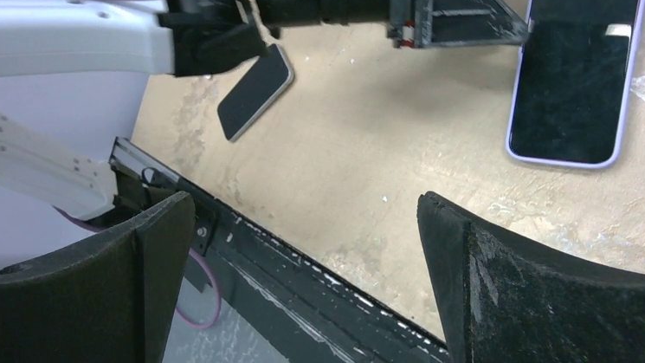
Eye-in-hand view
Counting only the direction the gripper points, the phone at [587, 7] is ahead of the jaw tips by 188 mm.
In the photo, the phone at [587, 7] is found to the right of the gripper.
